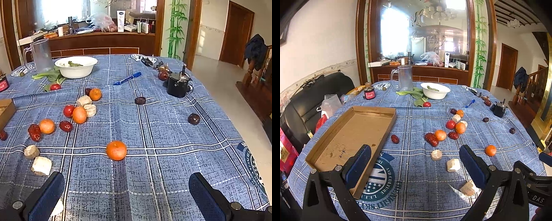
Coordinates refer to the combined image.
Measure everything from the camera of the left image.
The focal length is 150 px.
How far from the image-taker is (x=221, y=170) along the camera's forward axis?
210 mm

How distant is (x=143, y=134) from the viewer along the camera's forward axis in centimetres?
29.1

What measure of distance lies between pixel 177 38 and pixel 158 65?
63.8 cm

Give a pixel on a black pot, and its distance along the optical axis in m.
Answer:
[177,85], 0.372 m

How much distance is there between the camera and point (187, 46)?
103.9 centimetres

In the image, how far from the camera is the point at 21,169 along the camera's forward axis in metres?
0.197

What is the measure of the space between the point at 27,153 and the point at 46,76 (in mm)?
387

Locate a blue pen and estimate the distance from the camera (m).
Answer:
(131,77), 0.494 m

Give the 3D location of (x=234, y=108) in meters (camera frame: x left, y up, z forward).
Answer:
(-1.443, 0.071, 1.877)

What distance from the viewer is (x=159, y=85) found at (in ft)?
1.529

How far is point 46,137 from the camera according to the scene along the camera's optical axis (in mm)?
265

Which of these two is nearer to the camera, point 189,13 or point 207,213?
point 207,213

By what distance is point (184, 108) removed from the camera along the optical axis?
37.1cm

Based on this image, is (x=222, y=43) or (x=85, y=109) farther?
(x=222, y=43)

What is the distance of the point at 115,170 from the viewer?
221mm

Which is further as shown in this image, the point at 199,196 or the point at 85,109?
the point at 85,109

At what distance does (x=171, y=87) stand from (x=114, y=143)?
248 mm

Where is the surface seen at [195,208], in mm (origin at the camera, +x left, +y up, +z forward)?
(-89, -136, 170)

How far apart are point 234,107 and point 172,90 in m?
2.021
